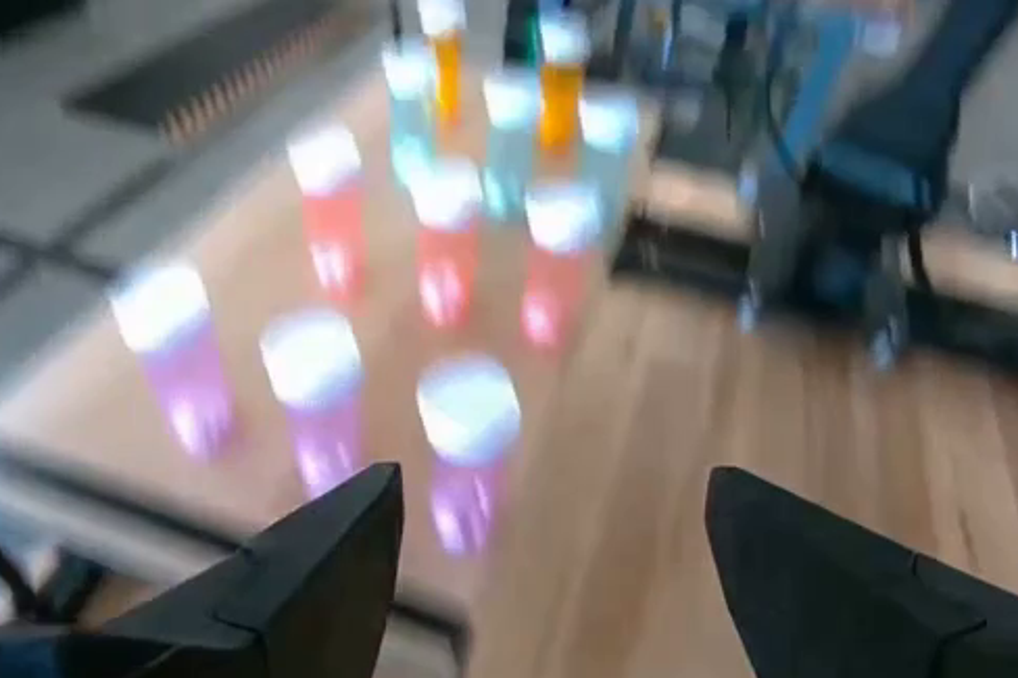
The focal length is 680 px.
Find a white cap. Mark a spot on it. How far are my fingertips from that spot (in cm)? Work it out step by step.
Where the fingertips would meet: pixel (569, 499), depth ≈ 11.0 cm
White cap: pixel (468, 395), depth ≈ 19.2 cm
Ahead = object depth - fingertip depth = 19.2 - 11.0 = 8.2 cm
Right of the fingertips ≈ -2.1 cm
Down from the fingertips ≈ -1.5 cm
Total distance = √(ahead² + right² + down²) = √(8.2² + (-2.1)² + (-1.5)²) = 8.6 cm
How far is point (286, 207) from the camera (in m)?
0.350
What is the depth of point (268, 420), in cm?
25.7
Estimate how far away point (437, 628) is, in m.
0.184
